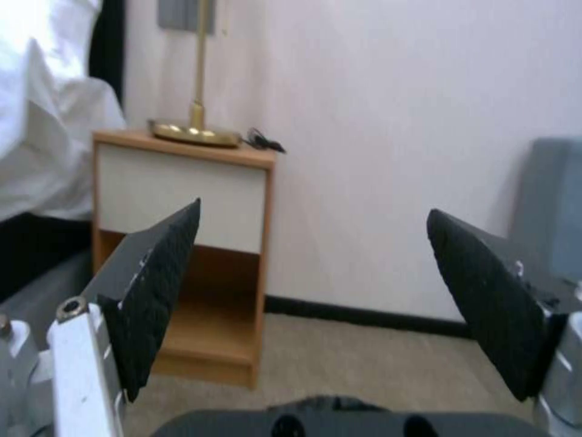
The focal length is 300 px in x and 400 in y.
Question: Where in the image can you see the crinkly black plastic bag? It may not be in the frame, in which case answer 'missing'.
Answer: missing

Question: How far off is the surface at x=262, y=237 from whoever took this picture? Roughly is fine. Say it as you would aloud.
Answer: sixty-seven centimetres

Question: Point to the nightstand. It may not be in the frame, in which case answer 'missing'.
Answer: x=227, y=209

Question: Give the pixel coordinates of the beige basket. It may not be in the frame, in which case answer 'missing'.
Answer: missing

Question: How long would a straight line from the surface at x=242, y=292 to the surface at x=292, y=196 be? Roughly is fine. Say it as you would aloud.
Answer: twenty-nine centimetres

